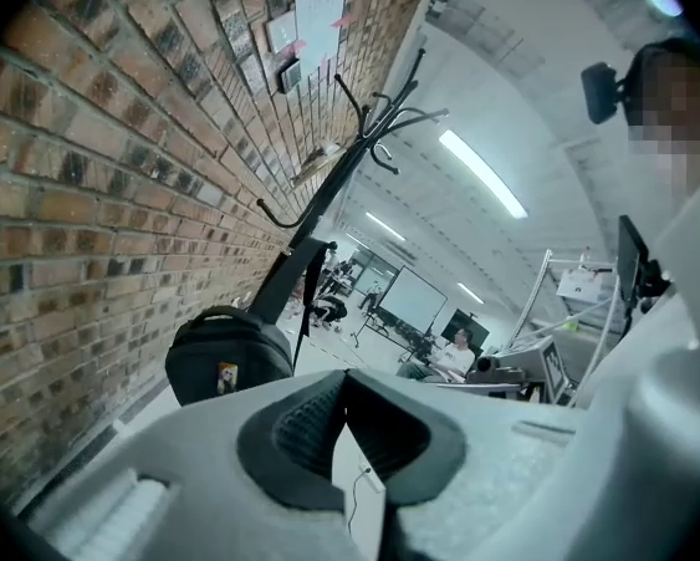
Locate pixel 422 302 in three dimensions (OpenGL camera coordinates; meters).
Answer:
(1.355, -0.419, -3.388)

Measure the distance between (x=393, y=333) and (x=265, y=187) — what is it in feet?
11.714

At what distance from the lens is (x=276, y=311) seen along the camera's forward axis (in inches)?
15.53

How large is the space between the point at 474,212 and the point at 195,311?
346.6cm

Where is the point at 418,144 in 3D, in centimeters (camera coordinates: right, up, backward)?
(88.8, 175.6, -205.3)

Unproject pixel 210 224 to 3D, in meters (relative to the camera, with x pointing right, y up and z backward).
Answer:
(-0.478, 0.195, -0.544)

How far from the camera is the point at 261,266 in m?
1.426

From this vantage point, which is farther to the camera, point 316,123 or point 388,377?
point 316,123

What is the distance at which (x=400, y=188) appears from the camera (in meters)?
3.272

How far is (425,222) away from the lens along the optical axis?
12.867 ft

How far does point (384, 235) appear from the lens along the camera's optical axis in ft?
13.424

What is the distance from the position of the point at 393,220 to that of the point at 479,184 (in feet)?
7.064

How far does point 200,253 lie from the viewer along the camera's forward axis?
57.6 centimetres

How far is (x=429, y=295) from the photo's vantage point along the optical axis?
11.136ft

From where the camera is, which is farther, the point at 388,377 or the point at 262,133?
the point at 262,133

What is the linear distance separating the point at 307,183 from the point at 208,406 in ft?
4.611

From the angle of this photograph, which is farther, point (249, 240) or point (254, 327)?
point (249, 240)

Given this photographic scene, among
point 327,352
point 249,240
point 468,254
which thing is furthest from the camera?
point 468,254

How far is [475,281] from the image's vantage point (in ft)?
13.269

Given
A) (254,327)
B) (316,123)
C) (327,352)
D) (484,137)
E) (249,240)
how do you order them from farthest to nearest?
(327,352)
(484,137)
(249,240)
(316,123)
(254,327)

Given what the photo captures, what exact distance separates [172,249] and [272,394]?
612 millimetres

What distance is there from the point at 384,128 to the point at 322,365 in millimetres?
2189

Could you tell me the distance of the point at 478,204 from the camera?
7.708 ft
